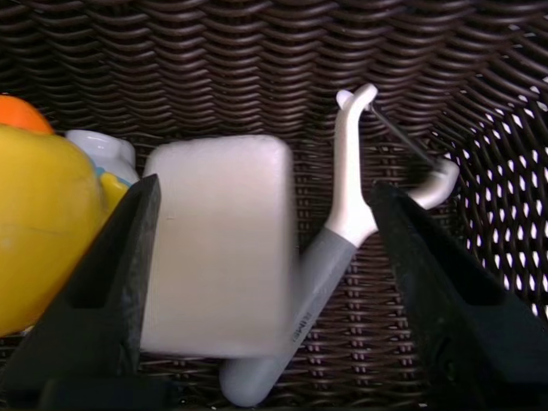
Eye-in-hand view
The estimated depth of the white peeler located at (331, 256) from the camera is 171 mm.
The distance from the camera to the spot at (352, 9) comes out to 128 mm.
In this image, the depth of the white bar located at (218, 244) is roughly 160 mm.
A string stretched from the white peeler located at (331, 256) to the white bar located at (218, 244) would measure 50 mm.
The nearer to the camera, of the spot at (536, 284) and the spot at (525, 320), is the spot at (525, 320).
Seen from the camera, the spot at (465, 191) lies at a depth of 205 mm.
